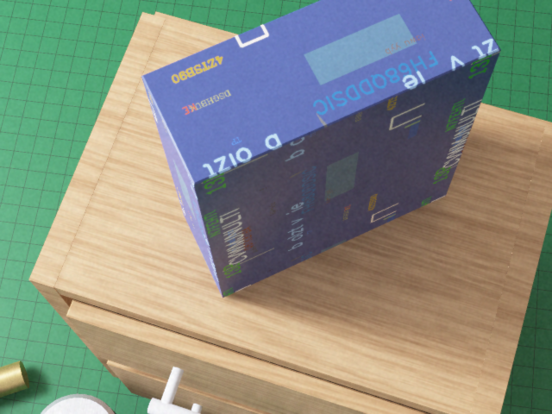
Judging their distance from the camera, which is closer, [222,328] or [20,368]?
[222,328]

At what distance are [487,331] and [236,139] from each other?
9.84 inches

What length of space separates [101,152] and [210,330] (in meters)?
0.144

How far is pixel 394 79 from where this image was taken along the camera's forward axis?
1.597 ft

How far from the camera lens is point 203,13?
1.098 metres

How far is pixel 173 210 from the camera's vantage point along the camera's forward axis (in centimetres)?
67.6

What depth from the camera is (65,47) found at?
108.7 centimetres

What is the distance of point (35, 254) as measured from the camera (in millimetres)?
1007

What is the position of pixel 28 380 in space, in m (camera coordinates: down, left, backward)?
(0.162, 0.232, -0.960)

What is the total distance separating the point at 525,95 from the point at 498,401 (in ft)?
1.651

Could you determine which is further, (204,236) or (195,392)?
(195,392)

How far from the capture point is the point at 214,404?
835 millimetres

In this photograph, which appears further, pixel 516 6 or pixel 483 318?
pixel 516 6

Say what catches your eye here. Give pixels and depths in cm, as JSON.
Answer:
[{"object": "box", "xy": [318, 127], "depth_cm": 47.9}]

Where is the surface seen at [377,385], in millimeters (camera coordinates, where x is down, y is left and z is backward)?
(110, -62, -634)

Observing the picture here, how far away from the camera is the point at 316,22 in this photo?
1.635 feet

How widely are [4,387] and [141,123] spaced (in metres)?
0.363

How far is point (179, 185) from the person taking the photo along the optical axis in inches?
22.66
